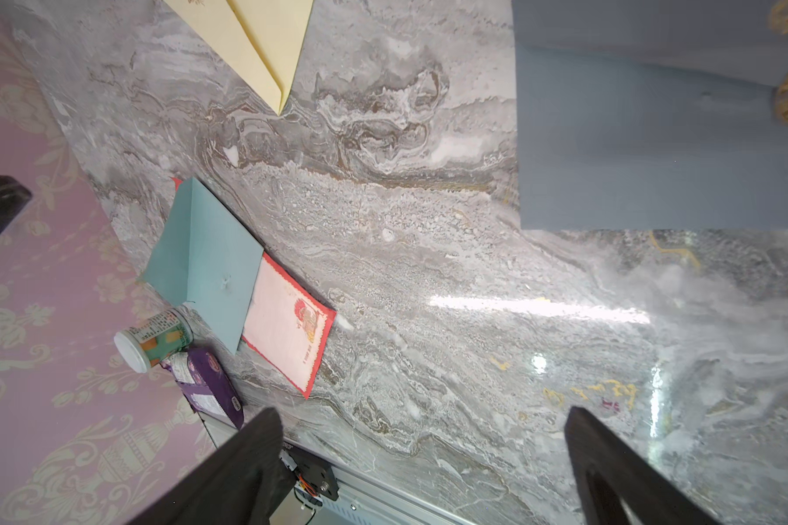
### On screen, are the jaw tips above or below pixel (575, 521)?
Above.

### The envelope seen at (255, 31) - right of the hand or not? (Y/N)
N.

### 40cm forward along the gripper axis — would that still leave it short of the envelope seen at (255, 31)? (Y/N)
N.

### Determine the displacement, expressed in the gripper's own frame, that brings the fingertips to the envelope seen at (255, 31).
12.5cm left, then 13.0cm up, then 20.0cm forward.

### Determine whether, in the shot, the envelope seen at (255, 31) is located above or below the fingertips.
Above.

